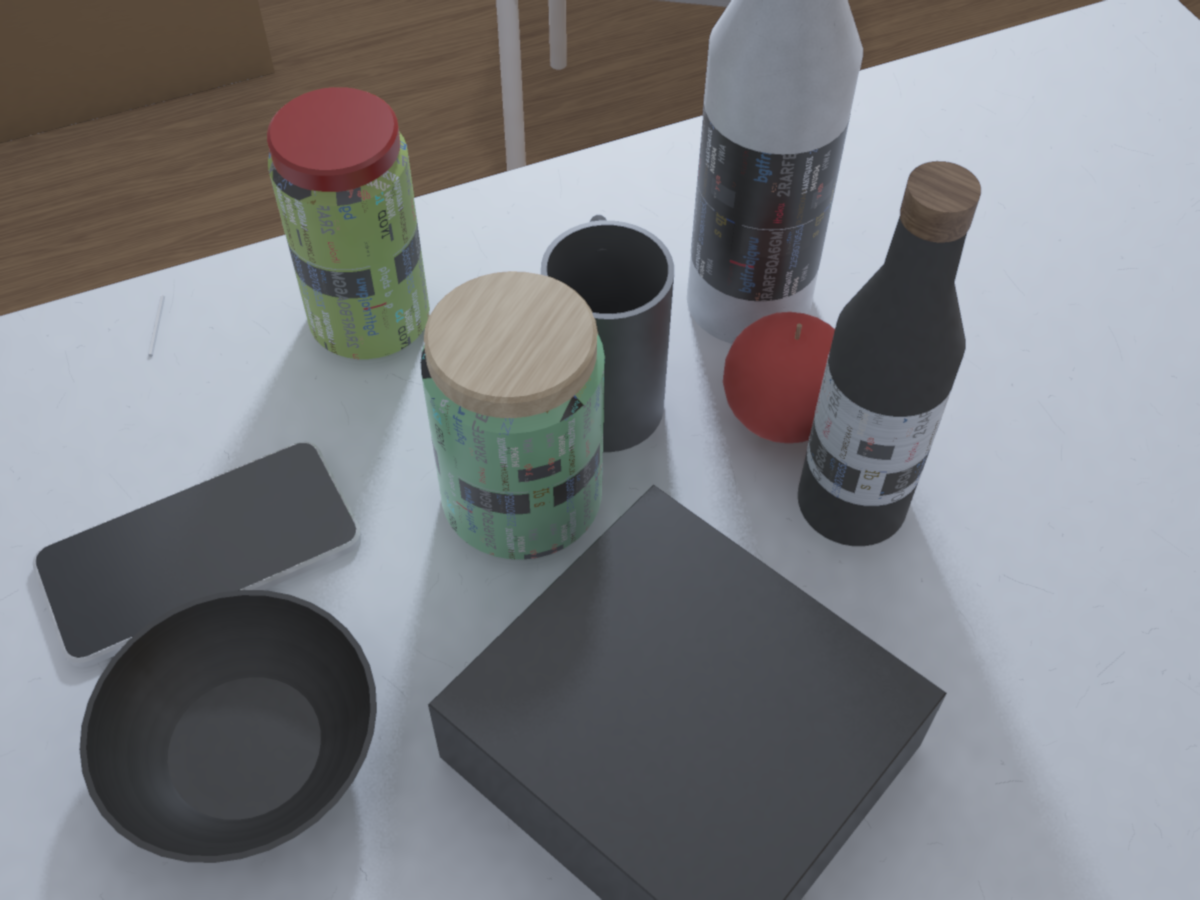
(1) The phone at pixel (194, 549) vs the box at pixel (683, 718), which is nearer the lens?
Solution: The box.
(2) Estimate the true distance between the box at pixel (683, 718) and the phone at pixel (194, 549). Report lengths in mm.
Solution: 280 mm.
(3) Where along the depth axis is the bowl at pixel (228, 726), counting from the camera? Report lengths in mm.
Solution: 647 mm.
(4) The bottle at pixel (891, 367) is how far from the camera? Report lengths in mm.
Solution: 597 mm.
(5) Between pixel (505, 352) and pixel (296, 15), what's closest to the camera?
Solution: Pixel (505, 352).
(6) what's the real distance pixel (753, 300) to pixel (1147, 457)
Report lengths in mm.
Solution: 237 mm.
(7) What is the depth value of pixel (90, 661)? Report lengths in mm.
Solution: 664 mm.
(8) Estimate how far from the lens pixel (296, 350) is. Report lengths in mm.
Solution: 789 mm.
